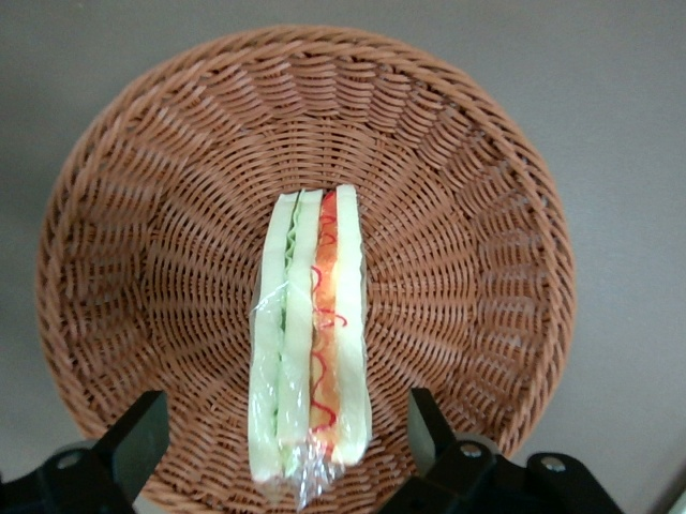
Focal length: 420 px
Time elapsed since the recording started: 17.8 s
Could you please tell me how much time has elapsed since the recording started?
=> 17.8 seconds
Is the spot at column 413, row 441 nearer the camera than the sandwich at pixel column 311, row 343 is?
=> Yep
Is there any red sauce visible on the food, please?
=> Yes, there is
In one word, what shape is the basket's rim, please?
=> Round
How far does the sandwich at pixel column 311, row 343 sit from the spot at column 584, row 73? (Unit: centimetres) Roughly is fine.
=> 25 cm
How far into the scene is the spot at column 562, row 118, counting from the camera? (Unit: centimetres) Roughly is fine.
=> 27 cm
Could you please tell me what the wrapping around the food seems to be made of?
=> Clear plastic
